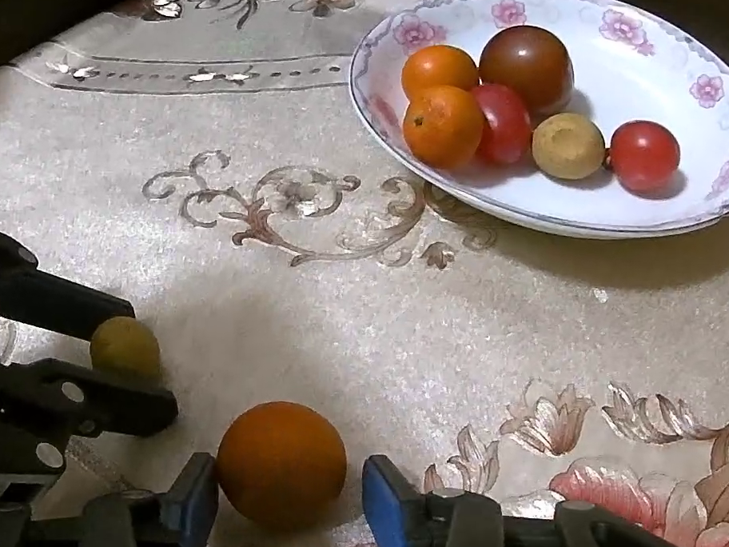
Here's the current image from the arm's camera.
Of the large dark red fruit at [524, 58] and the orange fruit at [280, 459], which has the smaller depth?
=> The orange fruit.
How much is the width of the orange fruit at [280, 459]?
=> 3.0 centimetres.
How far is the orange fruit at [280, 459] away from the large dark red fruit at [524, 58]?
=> 18.5 centimetres.
